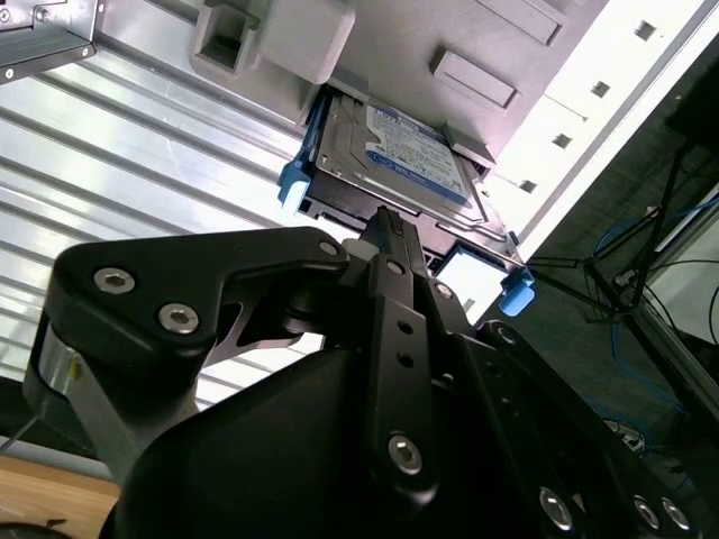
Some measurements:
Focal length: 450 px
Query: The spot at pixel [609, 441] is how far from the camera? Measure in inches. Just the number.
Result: 4
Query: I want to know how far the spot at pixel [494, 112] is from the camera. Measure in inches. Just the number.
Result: 12
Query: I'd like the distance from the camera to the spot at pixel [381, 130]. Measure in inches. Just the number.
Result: 9
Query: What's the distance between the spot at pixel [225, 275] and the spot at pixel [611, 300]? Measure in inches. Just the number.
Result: 46
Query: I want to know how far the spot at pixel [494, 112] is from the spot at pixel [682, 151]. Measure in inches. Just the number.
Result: 45
